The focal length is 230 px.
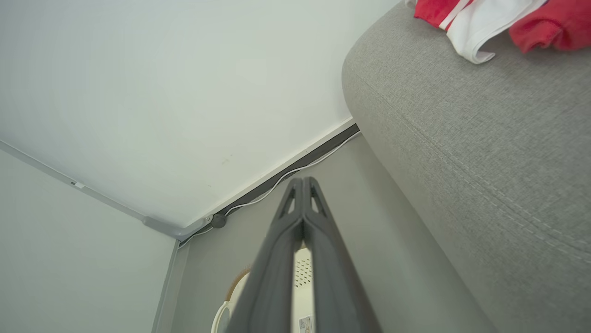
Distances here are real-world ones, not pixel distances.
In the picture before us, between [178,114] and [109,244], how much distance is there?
537 millimetres

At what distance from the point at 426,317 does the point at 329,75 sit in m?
0.620

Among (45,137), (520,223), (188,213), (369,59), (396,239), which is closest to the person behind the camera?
(520,223)

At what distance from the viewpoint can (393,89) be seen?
31.3 cm

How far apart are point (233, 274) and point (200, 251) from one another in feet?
0.973

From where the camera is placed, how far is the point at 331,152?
0.830 meters

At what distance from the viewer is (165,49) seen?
58.0 cm

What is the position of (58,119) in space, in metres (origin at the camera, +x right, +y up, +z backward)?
(-0.708, 0.135, -0.655)

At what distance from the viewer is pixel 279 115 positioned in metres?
0.744

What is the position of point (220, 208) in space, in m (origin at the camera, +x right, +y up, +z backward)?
(-0.318, -0.188, -0.976)

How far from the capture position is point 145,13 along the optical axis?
1.727ft

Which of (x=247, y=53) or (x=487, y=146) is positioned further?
(x=247, y=53)

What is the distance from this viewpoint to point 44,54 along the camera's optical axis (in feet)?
1.781

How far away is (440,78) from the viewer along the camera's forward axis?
0.825ft

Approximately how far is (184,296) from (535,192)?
1029 millimetres

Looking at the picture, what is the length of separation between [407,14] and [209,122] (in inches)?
23.26

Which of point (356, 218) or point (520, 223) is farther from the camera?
point (356, 218)

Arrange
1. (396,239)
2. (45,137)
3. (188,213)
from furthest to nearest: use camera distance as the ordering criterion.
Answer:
(188,213), (45,137), (396,239)

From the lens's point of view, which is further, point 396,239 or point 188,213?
point 188,213

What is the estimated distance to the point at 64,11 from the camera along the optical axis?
0.496 metres

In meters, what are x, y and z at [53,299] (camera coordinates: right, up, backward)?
(-0.662, -0.369, -0.586)

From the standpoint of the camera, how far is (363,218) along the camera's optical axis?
0.585 m

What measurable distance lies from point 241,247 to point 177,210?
13.66 inches
